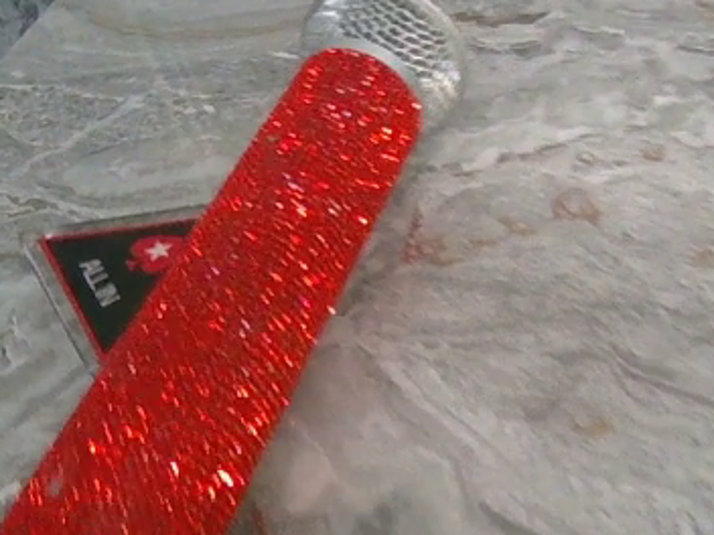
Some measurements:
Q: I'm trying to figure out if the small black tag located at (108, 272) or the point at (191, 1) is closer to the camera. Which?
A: The small black tag located at (108, 272), I think.
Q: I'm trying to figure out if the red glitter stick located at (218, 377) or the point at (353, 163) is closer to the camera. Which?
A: The red glitter stick located at (218, 377), I think.
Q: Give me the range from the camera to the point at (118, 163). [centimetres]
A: Maybe 28.3 cm.
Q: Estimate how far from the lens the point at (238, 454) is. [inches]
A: Estimated at 6.3 in.
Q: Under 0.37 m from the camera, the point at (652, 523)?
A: yes
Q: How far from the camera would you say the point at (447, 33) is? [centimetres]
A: Looks like 23.1 cm.
